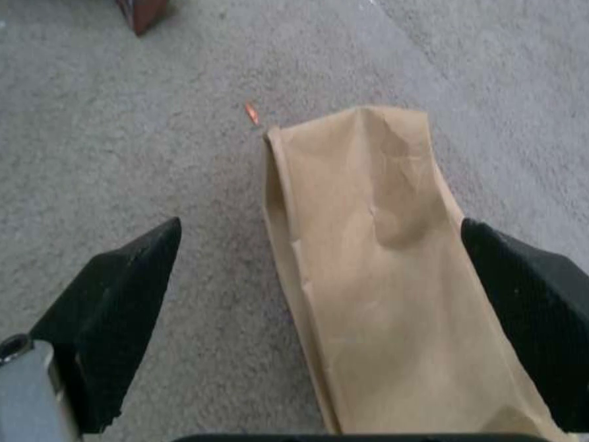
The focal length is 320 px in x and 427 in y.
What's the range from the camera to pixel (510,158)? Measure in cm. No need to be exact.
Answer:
26cm.
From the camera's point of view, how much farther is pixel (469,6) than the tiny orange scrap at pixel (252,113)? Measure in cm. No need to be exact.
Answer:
12cm.
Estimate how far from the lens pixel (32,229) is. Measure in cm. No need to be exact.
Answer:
15cm.
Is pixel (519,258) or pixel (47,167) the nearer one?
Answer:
Pixel (519,258).
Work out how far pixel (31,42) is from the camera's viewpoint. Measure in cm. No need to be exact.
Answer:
17cm.
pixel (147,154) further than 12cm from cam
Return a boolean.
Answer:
True
